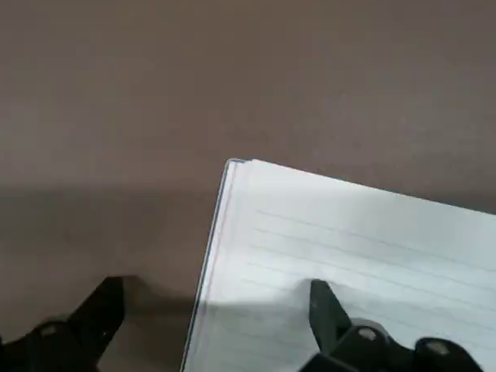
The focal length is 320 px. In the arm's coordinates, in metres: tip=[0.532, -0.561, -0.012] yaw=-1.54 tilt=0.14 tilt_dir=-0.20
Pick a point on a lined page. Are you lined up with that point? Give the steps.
Lined page: at (365, 241)
Spot straight below the gripper: (218, 282)
Offset right in the picture ≈ 0.066 m
Offset up in the picture ≈ 0.023 m
Picture right, in the arm's axes = (cos(yaw), sin(yaw)) = (cos(-1.54), sin(-1.54)) = (0.031, -1.000)
Picture up, in the arm's axes = (-sin(yaw), cos(yaw)) = (1.000, 0.031)
Move = offset right × picture right + offset up × picture up = 0.066 × (0.031, -1.000) + 0.023 × (1.000, 0.031) = (0.025, -0.065) m
Target = tip + move = (0.532, -0.561) + (0.025, -0.065) = (0.557, -0.626) m
Distance to move = √(0.025² + (-0.065)²) = 0.070 m
Lined up (within 0.02 m)? 0.070 ≥ 0.02, so no
